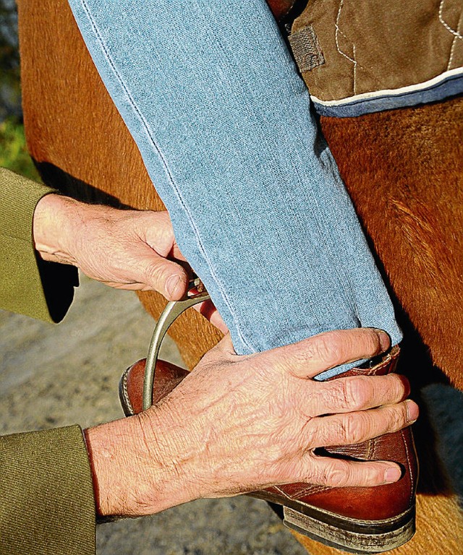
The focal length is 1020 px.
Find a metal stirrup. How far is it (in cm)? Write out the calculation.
Pixel: (159, 337)
Opposite edges: (143, 409), (195, 280)
Span in the image = √((195 - 143)² + (409 - 280)²) = 139 px
True span ≈ 10.2 cm
Distance = focal length × true span / span in the image = 1020 × 10.2 / 139 = 74.8 cm
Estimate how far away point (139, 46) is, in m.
0.67
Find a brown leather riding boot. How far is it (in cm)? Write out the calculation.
Pixel: (328, 504)
Opposite edges: (124, 376), (412, 521)
Span in the image = √((412 - 124)² + (521 - 376)²) = 322 px
True span ≈ 23.1 cm
Distance = focal length × true span / span in the image = 1020 × 23.1 / 322 = 73.2 cm
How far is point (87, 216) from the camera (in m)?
0.86
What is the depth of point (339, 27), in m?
0.65
